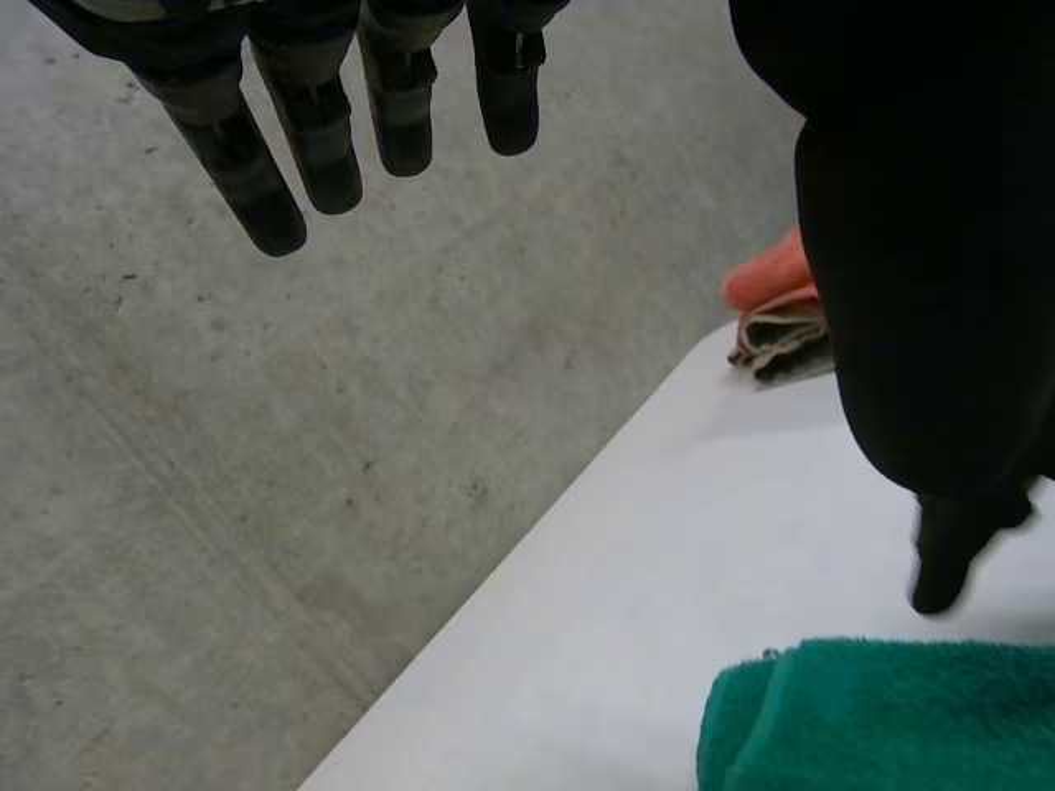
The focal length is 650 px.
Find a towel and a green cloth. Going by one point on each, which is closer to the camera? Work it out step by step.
Towel: at (782, 336), depth: about 58.5 cm
Green cloth: at (829, 716), depth: about 22.3 cm
Depths: 22.3 < 58.5
Answer: green cloth
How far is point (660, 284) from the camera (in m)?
0.916
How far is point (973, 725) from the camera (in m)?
0.206
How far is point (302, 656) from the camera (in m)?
0.557
